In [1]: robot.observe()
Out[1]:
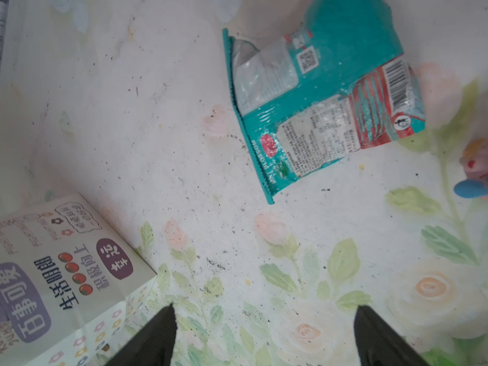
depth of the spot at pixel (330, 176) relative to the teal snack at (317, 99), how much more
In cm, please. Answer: 4.7cm
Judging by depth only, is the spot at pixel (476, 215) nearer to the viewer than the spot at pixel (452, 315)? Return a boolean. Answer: true
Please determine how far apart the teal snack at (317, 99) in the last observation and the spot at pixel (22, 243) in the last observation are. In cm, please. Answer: 39.0cm
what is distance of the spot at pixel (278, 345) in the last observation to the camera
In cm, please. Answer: 29.6cm
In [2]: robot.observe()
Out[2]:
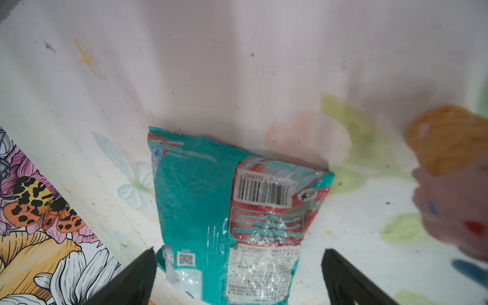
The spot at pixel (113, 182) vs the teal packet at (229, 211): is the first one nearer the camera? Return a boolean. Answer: false
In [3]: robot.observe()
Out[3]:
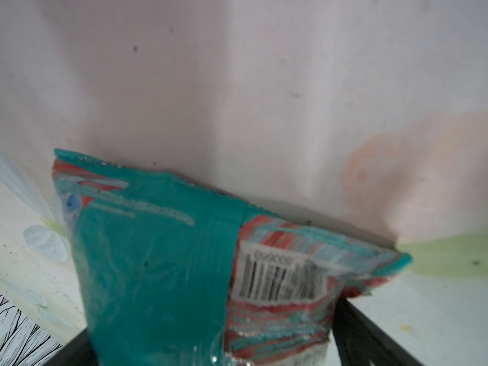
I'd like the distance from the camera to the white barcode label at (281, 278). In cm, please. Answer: 6.7cm
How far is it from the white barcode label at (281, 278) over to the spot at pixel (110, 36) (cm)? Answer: 8.8cm
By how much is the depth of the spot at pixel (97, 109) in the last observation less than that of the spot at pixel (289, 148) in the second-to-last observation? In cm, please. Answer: 3.2cm
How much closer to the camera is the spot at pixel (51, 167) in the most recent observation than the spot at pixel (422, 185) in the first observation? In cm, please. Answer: 7.4cm
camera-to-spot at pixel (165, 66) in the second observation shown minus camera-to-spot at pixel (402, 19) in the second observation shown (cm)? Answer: 4.8cm
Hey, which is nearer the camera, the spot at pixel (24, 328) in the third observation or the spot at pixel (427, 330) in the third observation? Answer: the spot at pixel (427, 330) in the third observation
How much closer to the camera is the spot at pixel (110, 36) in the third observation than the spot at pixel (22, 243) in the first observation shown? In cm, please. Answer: 24.8cm
